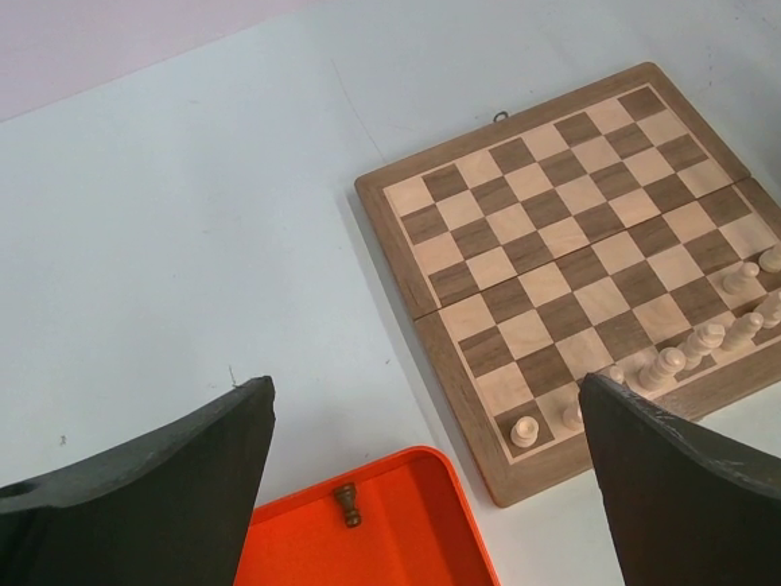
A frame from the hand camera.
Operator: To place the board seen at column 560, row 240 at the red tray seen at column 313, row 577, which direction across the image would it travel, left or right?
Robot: Left.
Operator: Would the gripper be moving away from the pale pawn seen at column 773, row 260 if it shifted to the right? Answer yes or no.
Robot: No.
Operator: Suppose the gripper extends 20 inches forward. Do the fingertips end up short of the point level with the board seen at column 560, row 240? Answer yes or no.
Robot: No.
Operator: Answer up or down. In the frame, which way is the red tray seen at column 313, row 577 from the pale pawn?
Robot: Down.
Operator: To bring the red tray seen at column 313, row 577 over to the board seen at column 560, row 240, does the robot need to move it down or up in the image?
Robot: Up.
